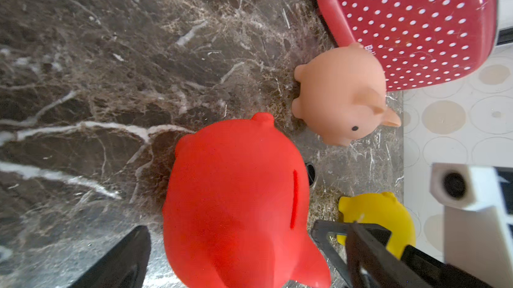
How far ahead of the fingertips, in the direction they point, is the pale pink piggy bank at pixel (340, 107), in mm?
155 millimetres along the approach axis.
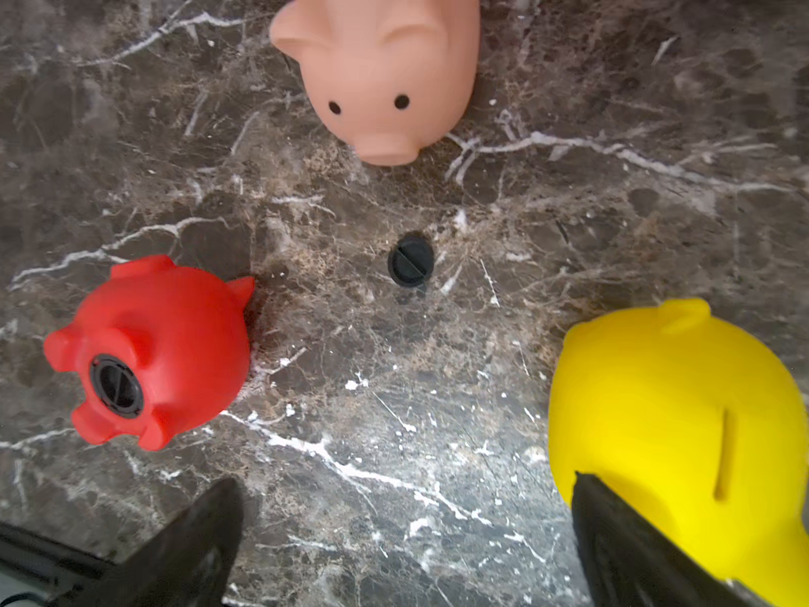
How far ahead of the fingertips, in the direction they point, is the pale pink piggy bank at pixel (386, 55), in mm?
122 millimetres along the approach axis.
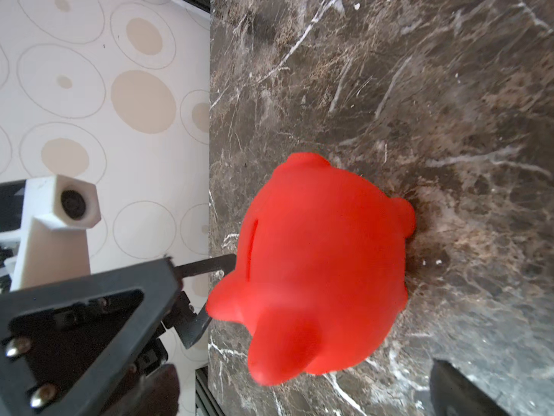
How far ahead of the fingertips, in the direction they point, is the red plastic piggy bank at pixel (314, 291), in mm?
32 millimetres along the approach axis.
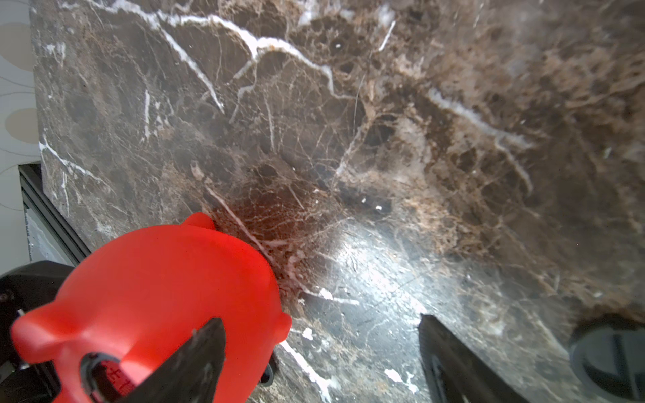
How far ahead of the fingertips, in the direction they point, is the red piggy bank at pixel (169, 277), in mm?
21 millimetres along the approach axis.
